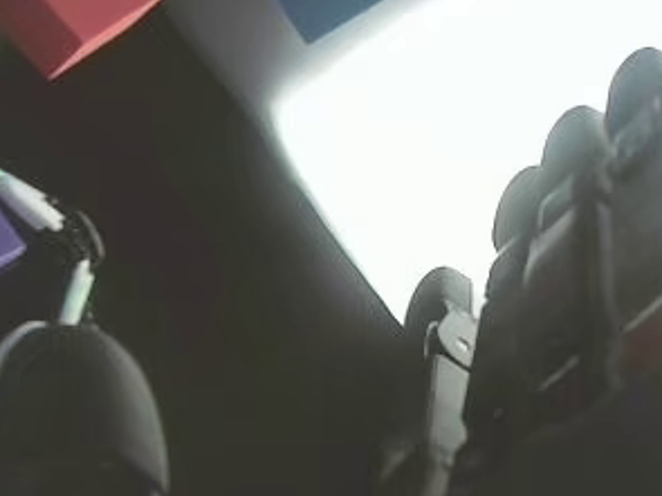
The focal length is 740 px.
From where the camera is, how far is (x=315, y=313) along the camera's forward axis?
84.0 centimetres

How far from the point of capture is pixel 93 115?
843 millimetres

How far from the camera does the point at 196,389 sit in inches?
33.45

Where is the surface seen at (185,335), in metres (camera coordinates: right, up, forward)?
(-0.155, -0.097, 0.849)

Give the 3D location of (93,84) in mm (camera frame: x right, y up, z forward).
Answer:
(-229, 157, 839)

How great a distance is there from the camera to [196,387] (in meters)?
0.85

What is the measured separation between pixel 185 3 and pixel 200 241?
0.25 meters

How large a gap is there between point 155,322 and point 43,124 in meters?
0.22

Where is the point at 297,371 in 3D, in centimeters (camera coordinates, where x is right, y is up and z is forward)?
(-3.9, -13.9, 84.7)

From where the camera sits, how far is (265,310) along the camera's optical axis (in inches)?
33.20

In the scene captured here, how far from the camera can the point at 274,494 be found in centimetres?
85.1

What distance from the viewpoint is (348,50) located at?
609mm

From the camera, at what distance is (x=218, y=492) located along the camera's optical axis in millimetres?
849

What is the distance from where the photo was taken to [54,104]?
84.5 cm
